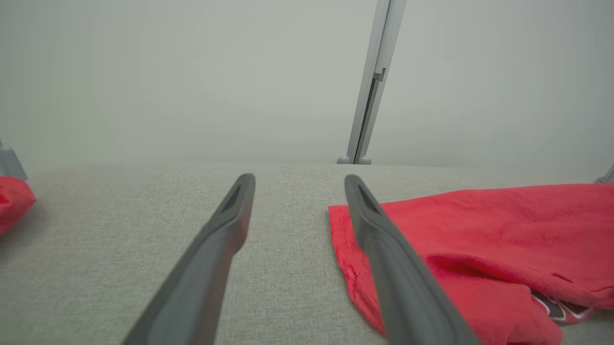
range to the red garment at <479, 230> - 0.225m
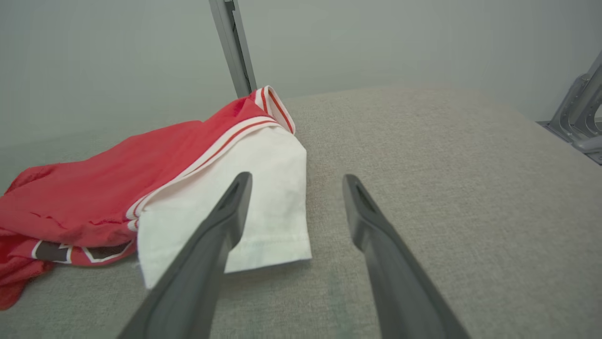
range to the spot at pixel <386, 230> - 0.077m
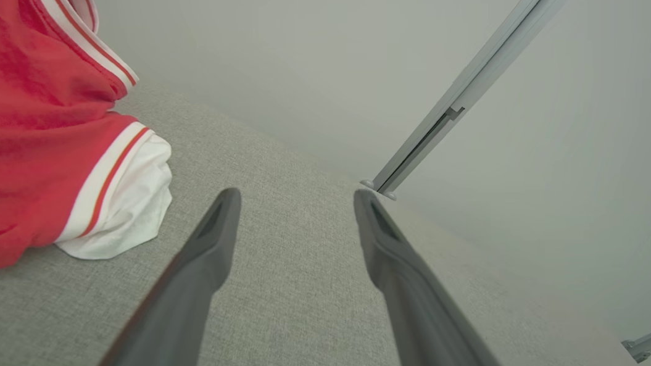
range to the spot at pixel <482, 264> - 0.455m
